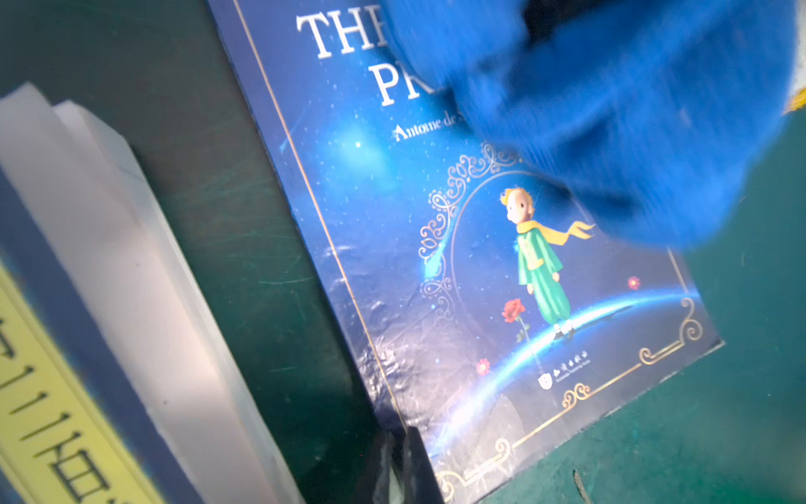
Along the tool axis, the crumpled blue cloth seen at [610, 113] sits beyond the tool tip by 25mm.
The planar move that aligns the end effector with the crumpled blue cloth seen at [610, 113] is 58mm right and 87mm up.
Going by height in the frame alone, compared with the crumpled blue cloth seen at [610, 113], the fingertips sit lower.
